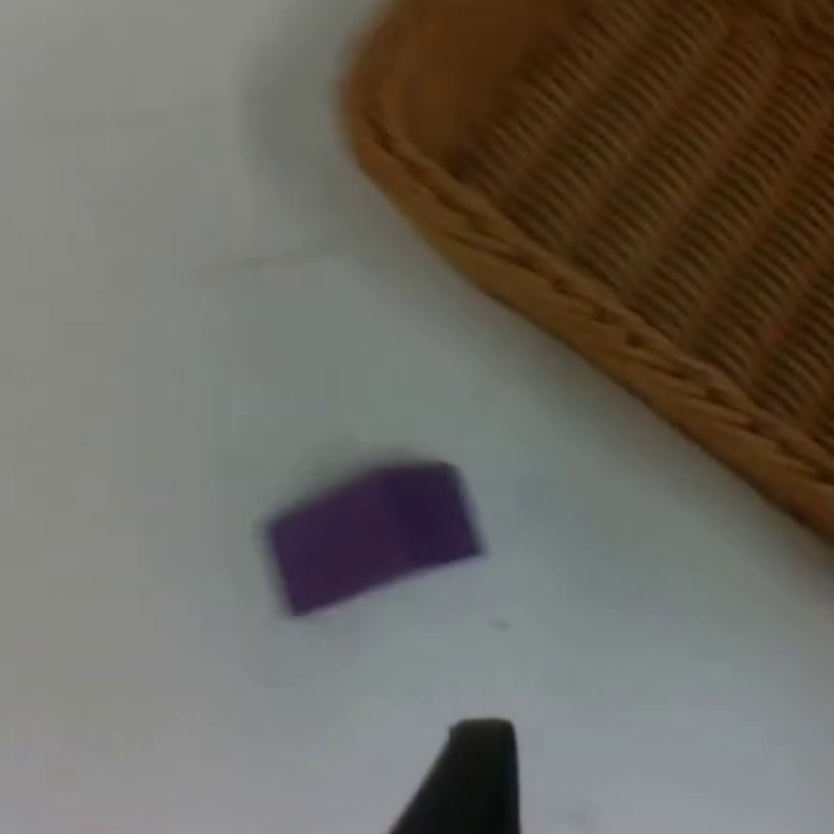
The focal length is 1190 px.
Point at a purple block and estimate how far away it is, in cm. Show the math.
Position in the image: (394, 523)
Edge pixels: (277, 563), (464, 499)
Size in pixels = sqrt((464 - 277)**2 + (563 - 499)**2) = 198 px
Actual size ~ 5.5 cm
Depth = focal length * actual size / size in pixels = 1190 * 5.5 / 198 = 33.1 cm
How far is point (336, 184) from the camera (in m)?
0.372
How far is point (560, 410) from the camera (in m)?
0.372
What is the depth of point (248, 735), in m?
0.315
